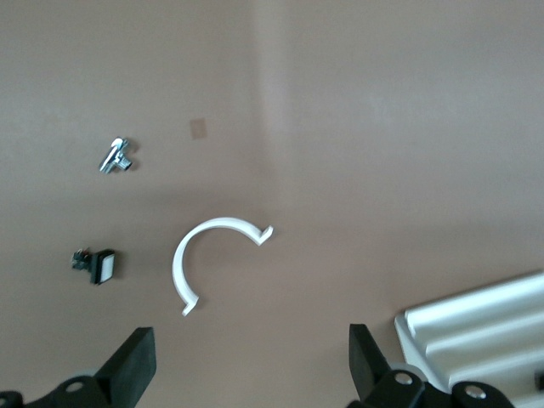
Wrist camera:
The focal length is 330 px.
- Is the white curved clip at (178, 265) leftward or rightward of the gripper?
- left
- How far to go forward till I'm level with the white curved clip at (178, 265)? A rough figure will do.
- 0.36 metres
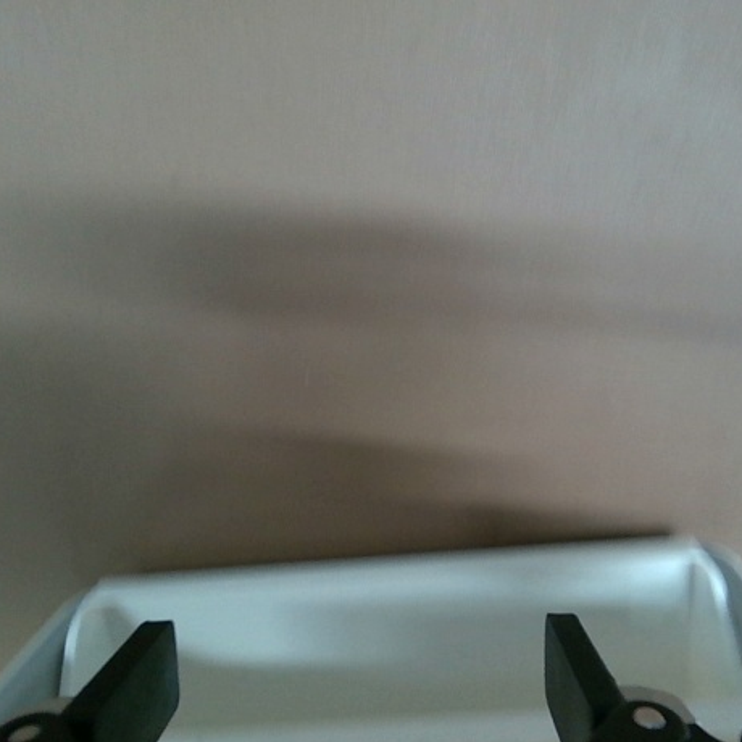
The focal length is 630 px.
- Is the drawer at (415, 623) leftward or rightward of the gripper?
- right
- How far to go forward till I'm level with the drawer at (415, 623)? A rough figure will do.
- 0.08 metres
